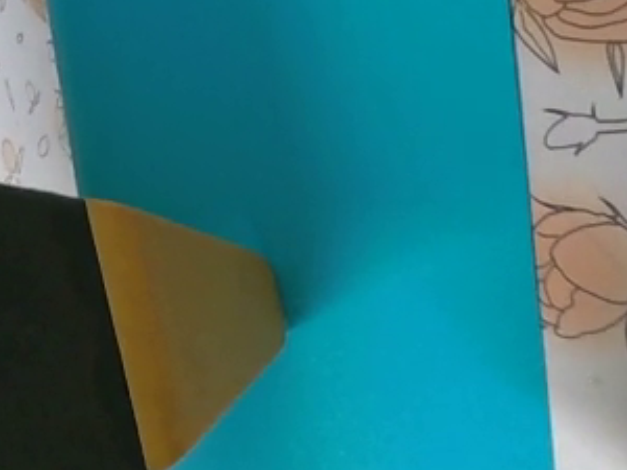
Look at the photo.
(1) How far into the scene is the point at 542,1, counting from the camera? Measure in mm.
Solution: 95mm
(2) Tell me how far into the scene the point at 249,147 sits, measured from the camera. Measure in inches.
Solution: 5.4in
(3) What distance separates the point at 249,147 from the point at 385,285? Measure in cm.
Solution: 3.4cm
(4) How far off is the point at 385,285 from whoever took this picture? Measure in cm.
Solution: 12.3cm
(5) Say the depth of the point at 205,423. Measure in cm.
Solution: 11.0cm
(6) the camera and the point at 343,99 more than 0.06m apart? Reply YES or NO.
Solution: YES
